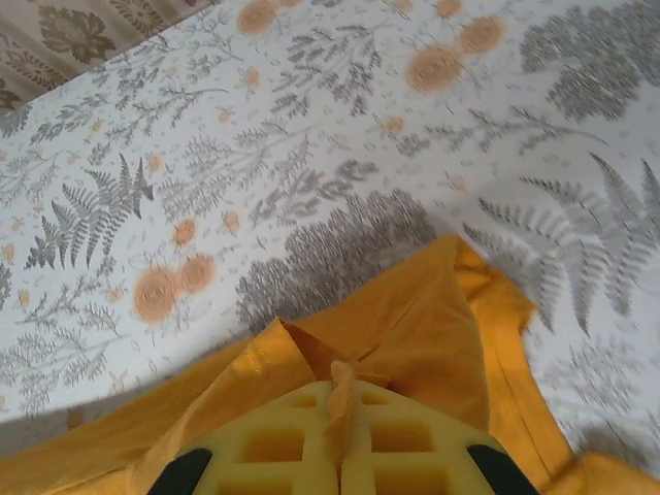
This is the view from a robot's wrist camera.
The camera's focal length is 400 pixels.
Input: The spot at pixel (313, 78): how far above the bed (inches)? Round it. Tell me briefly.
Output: It's 0 inches up.
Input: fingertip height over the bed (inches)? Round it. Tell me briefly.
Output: The drop is 7 inches.
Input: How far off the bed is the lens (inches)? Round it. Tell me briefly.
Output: The camera is at 10 inches.
